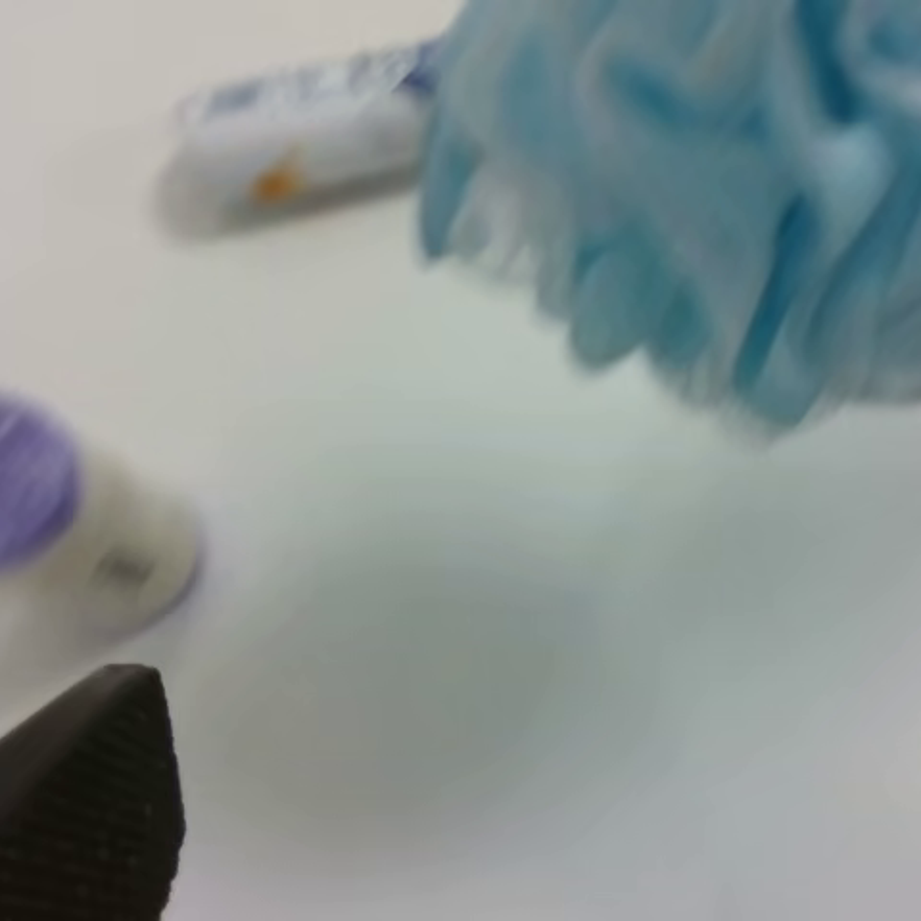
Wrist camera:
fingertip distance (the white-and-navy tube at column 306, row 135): 40.9 cm.
